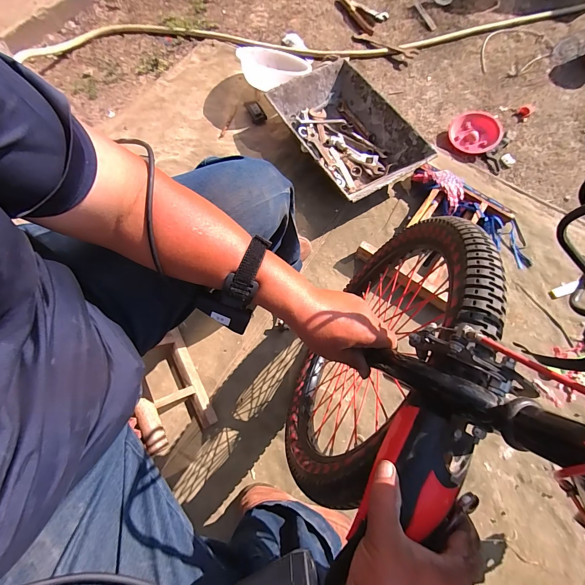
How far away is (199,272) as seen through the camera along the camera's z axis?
0.32m

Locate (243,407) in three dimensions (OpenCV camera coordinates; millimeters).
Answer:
(-121, 288, 740)

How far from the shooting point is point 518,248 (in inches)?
33.57

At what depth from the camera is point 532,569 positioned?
2.070 ft

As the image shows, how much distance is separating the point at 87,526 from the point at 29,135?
34.4cm

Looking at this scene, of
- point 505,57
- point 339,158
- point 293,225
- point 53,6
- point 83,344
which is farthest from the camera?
point 53,6

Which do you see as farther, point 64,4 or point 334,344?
point 64,4

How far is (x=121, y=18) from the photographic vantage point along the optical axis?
1.26 metres

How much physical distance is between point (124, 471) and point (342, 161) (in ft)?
3.03

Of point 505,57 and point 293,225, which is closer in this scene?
point 293,225

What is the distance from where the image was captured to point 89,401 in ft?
0.83

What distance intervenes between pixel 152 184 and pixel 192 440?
0.62 m

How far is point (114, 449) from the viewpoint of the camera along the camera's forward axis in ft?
1.18

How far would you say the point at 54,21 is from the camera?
1.25 meters

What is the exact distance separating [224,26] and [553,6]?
1255 mm

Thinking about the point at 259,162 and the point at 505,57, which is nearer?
the point at 259,162

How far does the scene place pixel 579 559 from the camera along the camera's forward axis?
63.1cm

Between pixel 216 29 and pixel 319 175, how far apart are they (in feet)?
2.85

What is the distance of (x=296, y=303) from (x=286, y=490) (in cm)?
54.4

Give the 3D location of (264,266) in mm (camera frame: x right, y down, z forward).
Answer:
(-32, -29, 330)

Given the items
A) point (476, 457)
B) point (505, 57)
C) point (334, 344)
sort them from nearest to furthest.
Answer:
point (334, 344) < point (476, 457) < point (505, 57)

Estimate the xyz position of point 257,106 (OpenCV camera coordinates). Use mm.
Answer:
(-120, -642, 1026)

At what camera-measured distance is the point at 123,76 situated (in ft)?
3.74
